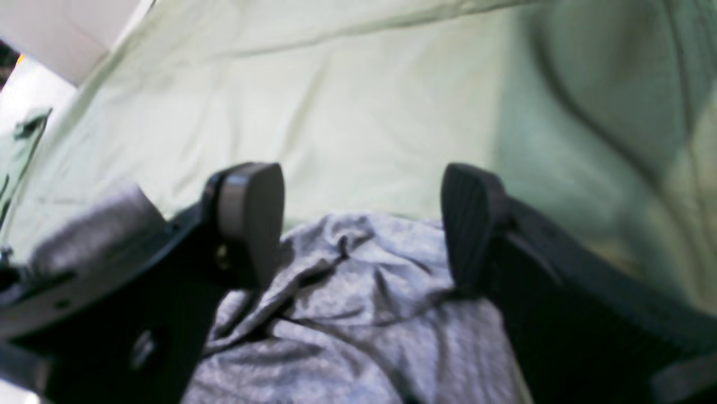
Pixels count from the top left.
camera range to the spot at pixel (289, 339):
0.22 meters
the spot at pixel (400, 123) z-depth:
0.27 meters
est. distance the spot at pixel (579, 104) to the spot at pixel (523, 306):
0.21 meters
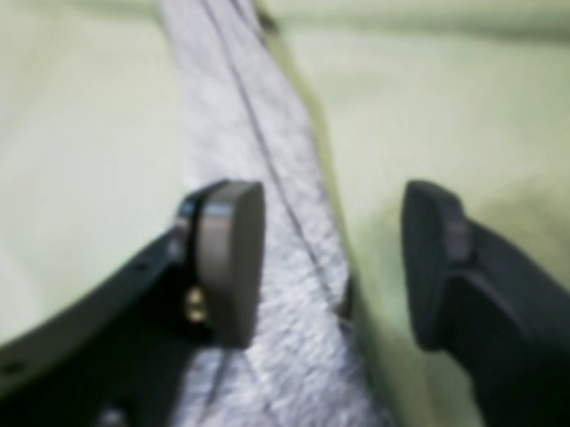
camera range to the spot at pixel (358, 393):
0.12 meters
the spot at pixel (451, 113) z-depth:
0.16 meters
est. distance the spot at pixel (59, 70) to the spot at pixel (66, 128):
0.04 meters
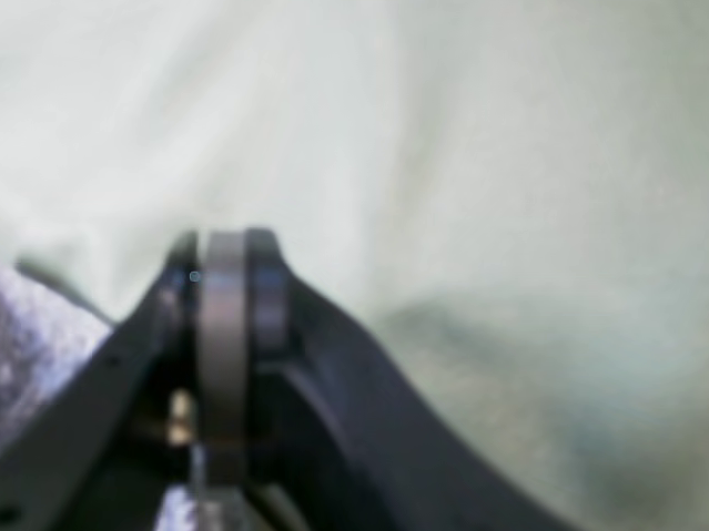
camera range to the spot at pixel (202, 345):
0.09 meters
the spot at pixel (630, 174) z-depth:
0.16 meters
est. distance the spot at pixel (202, 345) to the spot at pixel (630, 174):
0.11 meters
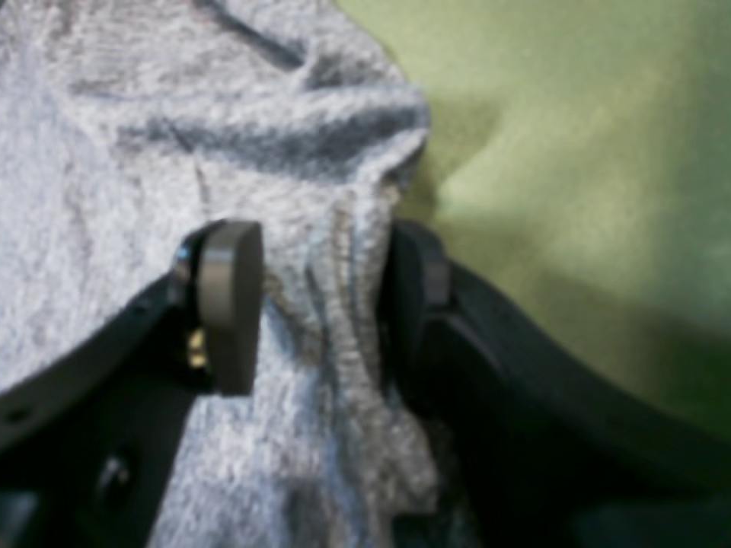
camera range to the spot at pixel (199, 450):
0.11 meters
the spot at pixel (278, 323) z-depth:
0.11 meters
est. distance the spot at pixel (4, 370) to the spot at pixel (278, 323):
0.11 meters
